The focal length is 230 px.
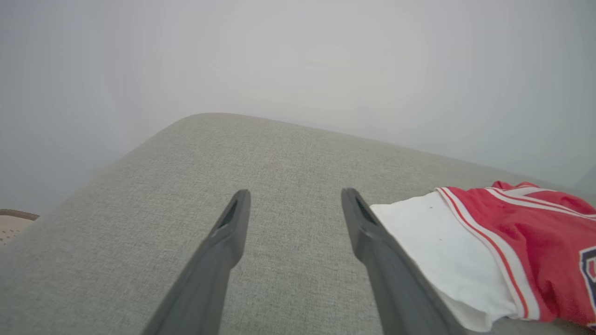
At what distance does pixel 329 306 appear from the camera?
174 mm

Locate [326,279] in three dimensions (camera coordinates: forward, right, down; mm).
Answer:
(189, 25, 98)

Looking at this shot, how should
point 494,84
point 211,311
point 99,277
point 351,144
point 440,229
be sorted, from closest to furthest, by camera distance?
point 211,311, point 99,277, point 440,229, point 351,144, point 494,84

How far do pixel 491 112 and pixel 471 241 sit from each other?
45.3 cm

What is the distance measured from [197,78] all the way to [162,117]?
185 millimetres

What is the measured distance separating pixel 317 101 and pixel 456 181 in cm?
34.3

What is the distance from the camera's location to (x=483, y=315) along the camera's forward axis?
0.580 feet

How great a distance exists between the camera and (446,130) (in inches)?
22.03

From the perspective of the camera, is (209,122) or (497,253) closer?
(497,253)

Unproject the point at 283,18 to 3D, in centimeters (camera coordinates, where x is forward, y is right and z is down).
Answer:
(47.7, -2.7, -30.3)

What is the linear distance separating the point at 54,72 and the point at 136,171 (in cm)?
49.7

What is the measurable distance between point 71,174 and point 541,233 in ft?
3.154

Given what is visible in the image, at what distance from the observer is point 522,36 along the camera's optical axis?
1.437ft

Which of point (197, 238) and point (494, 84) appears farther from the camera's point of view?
point (494, 84)

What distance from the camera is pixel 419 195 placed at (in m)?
0.287

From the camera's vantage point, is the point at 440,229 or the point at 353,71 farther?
the point at 353,71

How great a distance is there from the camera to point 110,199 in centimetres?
24.5

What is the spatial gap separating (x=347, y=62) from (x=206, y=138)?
1.133 ft

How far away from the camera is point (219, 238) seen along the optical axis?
0.242ft

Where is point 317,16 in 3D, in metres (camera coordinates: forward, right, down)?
(0.467, 0.044, -0.301)

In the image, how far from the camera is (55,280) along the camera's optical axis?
0.561 ft

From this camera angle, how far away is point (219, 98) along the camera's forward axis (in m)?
0.598

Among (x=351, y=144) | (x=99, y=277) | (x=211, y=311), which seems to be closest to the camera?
(x=211, y=311)
